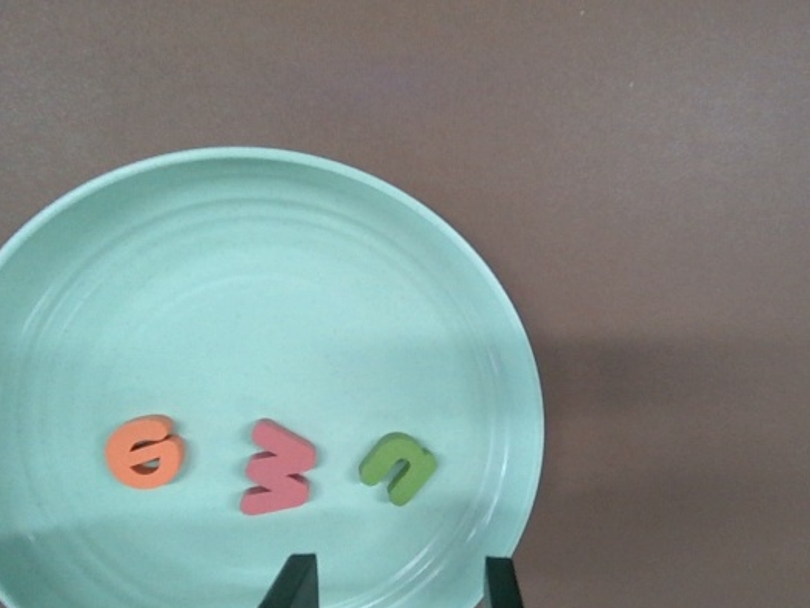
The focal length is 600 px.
- fingertips to the round mint-green shallow plate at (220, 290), forward component along the gripper's axis only?
- 58 mm
- Does the round mint-green shallow plate appear on the right-hand side relative to the gripper? Reply YES or NO.
- NO
- Tell me whether the hand should shift up or down, as the wrist camera sees it, to point at the round mint-green shallow plate.
- up
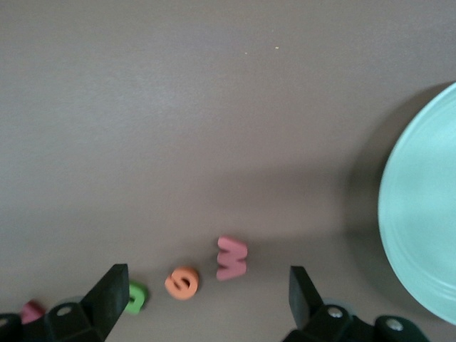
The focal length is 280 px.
- fingertips to the round blue shallow plate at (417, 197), forward component along the gripper's axis only?
- 52 mm
- Does the round blue shallow plate appear on the right-hand side relative to the gripper? Reply YES or NO.
- YES
- Tell me whether the hand should shift up or down, as the wrist camera sees it, to point at the round blue shallow plate.
- up
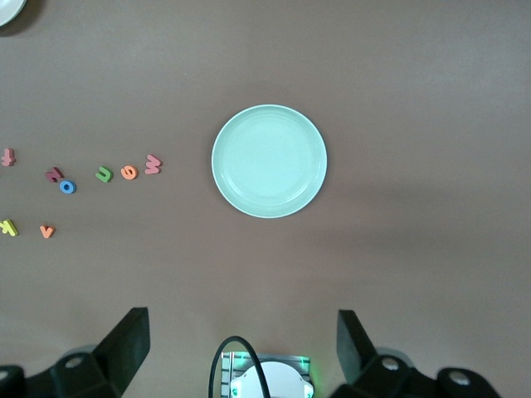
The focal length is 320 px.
- fingertips to the round mint-green shallow plate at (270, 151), forward component along the gripper's axis only?
- 420 mm
- Does the round mint-green shallow plate appear on the right-hand side relative to the gripper? Reply YES or NO.
- YES
- Tell me whether the hand should shift up or down, as the wrist camera sees it, to point at the round mint-green shallow plate.
- up
